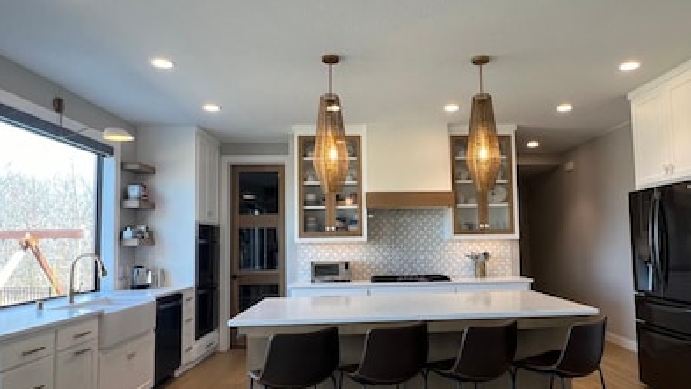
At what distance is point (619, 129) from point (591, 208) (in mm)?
1178

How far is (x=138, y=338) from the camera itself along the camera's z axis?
402 cm

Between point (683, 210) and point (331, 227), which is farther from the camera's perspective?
point (331, 227)

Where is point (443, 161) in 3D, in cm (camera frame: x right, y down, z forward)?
(109, -36, 514)

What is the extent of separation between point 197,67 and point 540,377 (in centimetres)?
320

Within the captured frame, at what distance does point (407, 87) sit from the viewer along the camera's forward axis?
3963 mm

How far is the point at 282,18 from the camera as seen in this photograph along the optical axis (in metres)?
2.80

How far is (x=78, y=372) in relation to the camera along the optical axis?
3.16 m

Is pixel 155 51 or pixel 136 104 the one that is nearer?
pixel 155 51

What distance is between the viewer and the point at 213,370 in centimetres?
500

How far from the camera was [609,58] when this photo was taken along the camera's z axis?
328 cm

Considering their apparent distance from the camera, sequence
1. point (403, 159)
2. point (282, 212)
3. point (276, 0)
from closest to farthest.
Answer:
point (276, 0)
point (403, 159)
point (282, 212)

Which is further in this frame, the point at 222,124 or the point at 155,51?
the point at 222,124

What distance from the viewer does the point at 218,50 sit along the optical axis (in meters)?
3.28

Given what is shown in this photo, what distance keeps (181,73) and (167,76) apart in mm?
156

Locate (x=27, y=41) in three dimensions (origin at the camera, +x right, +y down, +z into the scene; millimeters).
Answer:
(-1967, -950, 3226)

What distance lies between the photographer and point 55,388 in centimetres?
294

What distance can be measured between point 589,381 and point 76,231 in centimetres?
479

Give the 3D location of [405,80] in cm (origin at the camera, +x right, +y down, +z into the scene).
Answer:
(49, -90, 379)

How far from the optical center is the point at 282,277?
612cm

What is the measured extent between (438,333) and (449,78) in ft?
6.44

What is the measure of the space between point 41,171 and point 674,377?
5142 millimetres

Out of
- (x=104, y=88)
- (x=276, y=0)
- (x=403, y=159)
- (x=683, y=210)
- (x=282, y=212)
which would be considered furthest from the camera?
(x=282, y=212)
